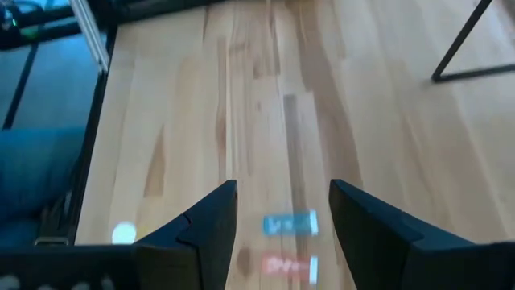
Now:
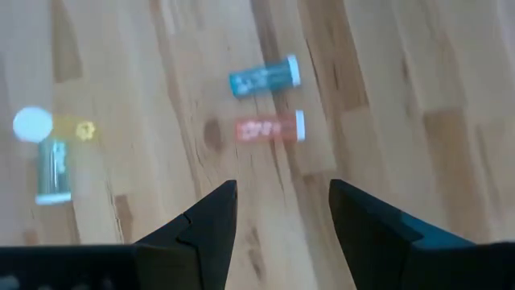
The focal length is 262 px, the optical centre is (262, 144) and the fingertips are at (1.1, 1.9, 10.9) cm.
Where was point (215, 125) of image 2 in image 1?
[247, 253]
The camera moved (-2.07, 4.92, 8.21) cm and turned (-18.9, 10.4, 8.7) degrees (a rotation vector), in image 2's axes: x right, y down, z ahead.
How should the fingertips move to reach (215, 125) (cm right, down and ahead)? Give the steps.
Same point in image 1: (247, 253)
Lens distortion: small
Without the rotation = (247, 253) rotated by (18.9, -10.4, -8.7) degrees = (211, 167)
Disparity in y = 167 - 125 = 42 px
Pixels from centre = 167 - 144 = 23 px
Depth = (focal length * move down - pixels from centre * move ahead) / disparity = (262 * 4.92 - 23 * 8.21) / 42 = (1289.04 - 188.83) / 42 = 1100.21 / 42 = 26.2 cm
Right of the camera = (x - centre x) * depth / focal length = (215 - 262) * 26.2 / 262 = -4.7 cm
Down from the camera = (y - centre y) * depth / focal length = (125 - 144) * 26.2 / 262 = -1.9 cm
Offset = (right, down, depth) - fingertips = (-4.7, -1.9, 26.2) - (1.1, 1.9, 10.9) = (-5.8, -3.8, 15.3) cm
Would closing now pinch that exact spot? no
